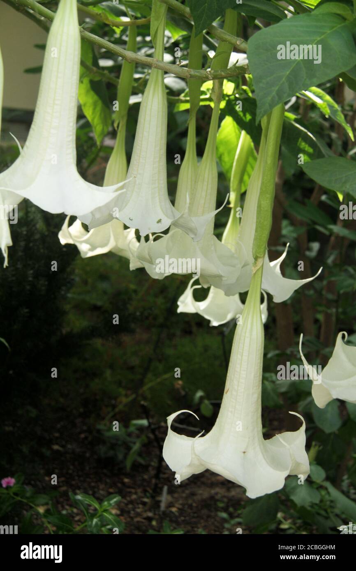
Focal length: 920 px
From the look of it, the white trumpet-shaped flower at (113, 175) is 89.7 centimeters from the camera.
The camera is separated from the green leaf at (94, 96) by 107.0 centimeters.
In this image, the depth of the thin twig at (110, 20) is roughly 86.3 centimeters.
Between the ridged flower tube at (199, 204) and the surface at (290, 139), the distance is 23.9 centimeters.
The ridged flower tube at (199, 204) appears at a camera distance of 81.8 centimeters.
